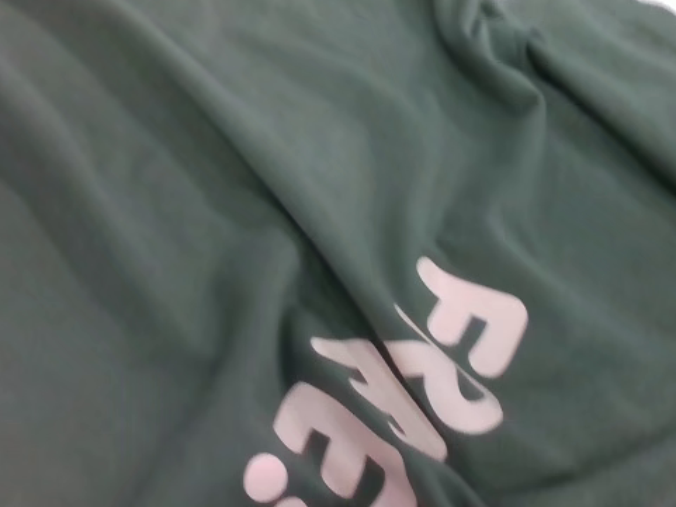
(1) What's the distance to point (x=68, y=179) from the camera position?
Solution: Looks like 12.8 inches.
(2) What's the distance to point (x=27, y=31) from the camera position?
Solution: Looks like 14.6 inches.
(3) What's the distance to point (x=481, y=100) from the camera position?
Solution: Looks like 15.1 inches.
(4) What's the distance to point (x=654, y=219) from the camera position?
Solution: Looks like 14.0 inches.
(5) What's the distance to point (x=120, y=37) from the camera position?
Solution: Looks like 14.5 inches.
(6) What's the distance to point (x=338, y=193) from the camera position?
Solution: Looks like 13.1 inches.
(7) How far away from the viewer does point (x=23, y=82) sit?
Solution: That's 13.8 inches.
